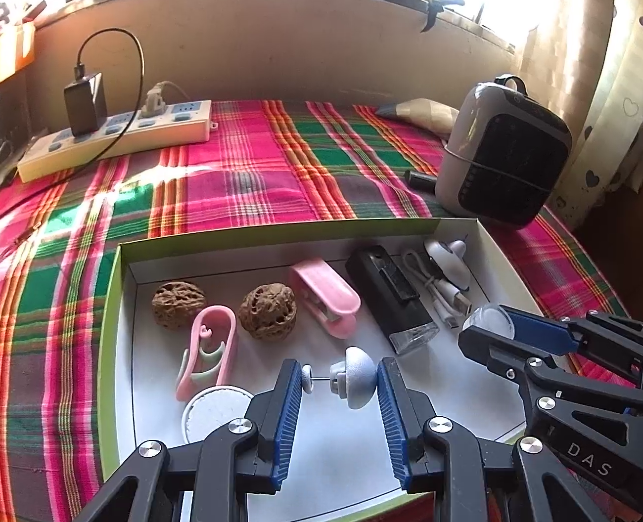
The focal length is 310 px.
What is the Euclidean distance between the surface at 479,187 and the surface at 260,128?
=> About 24.7 cm
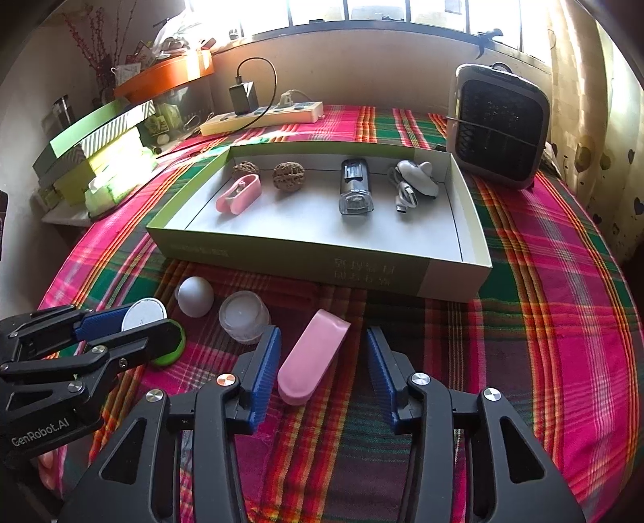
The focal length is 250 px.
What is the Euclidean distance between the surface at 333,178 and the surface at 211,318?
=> About 17.2 cm
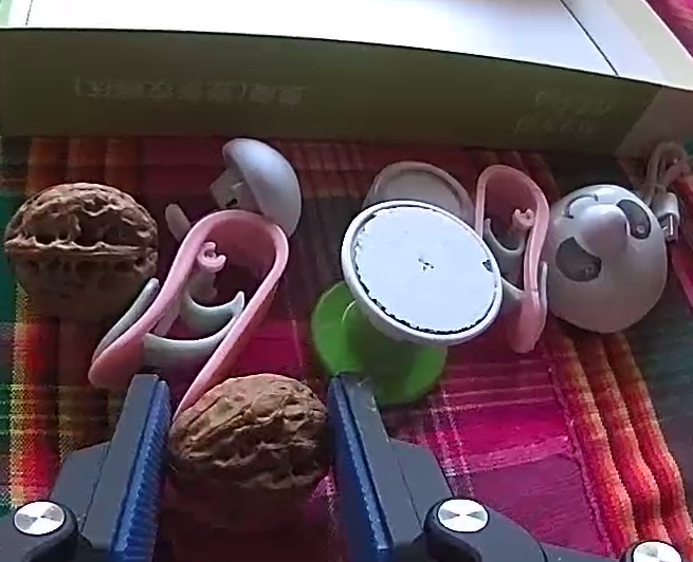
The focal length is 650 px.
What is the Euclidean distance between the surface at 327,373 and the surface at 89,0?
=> About 15.1 cm
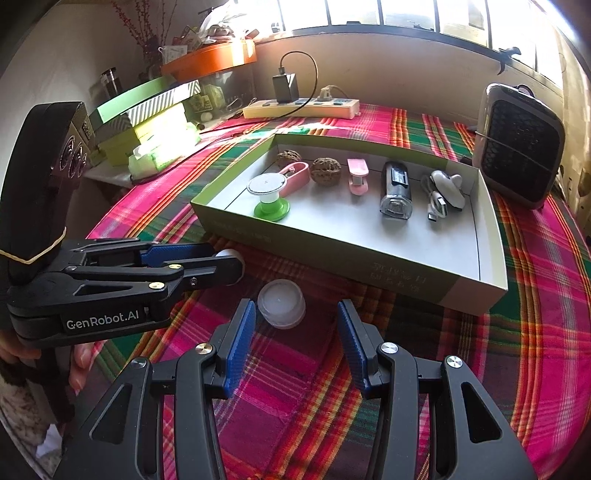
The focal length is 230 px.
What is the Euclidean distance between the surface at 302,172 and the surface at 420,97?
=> About 46.0 cm
